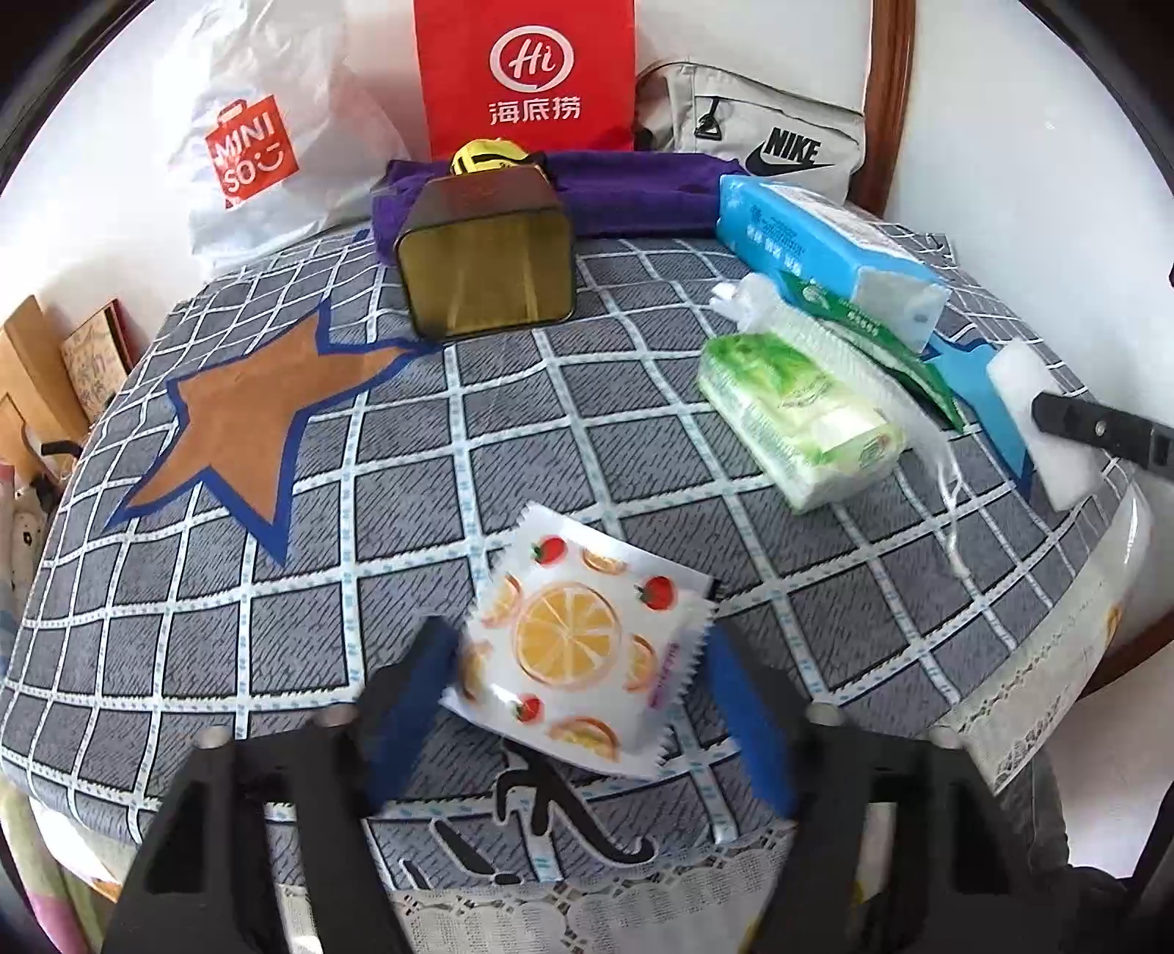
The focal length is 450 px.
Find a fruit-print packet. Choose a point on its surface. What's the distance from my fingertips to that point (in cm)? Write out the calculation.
Where the fingertips would meet: pixel (579, 627), depth ≈ 13.1 cm
Fruit-print packet: pixel (585, 634), depth ≈ 10.2 cm
Ahead = object depth − fingertip depth = 10.2 − 13.1 = -2.9 cm
Right of the fingertips ≈ 0.1 cm
Down from the fingertips ≈ -0.6 cm
Straight-line distance = √(ahead² + right² + down²) = √((-2.9)² + 0.1² + (-0.6)²) = 3.0 cm
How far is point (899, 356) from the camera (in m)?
0.172
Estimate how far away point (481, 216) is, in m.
0.160
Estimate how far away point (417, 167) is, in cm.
34.3
